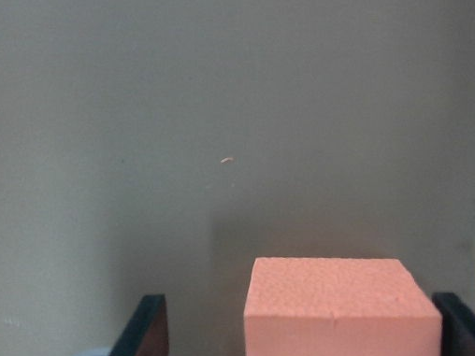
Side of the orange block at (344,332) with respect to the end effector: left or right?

Right.

